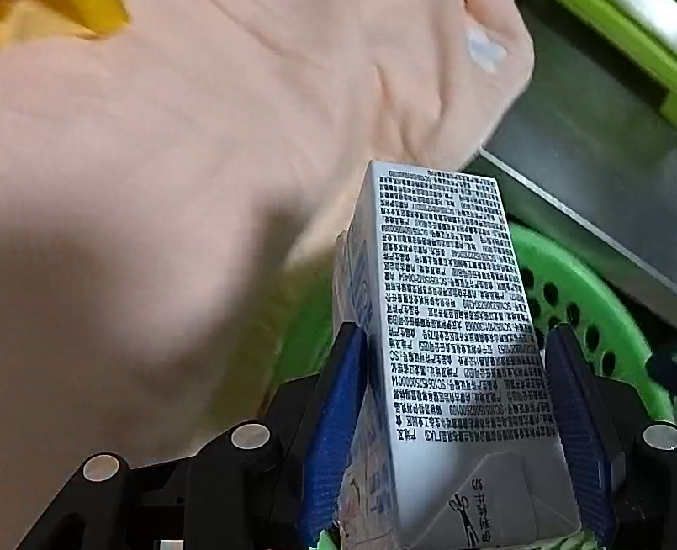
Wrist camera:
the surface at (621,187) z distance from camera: 34.9 centimetres
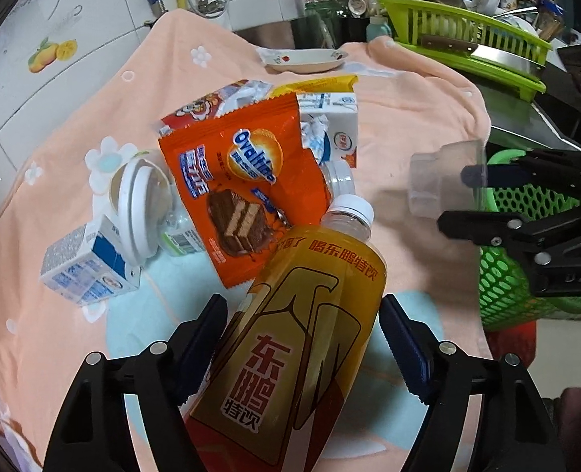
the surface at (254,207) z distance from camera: 14.6 centimetres
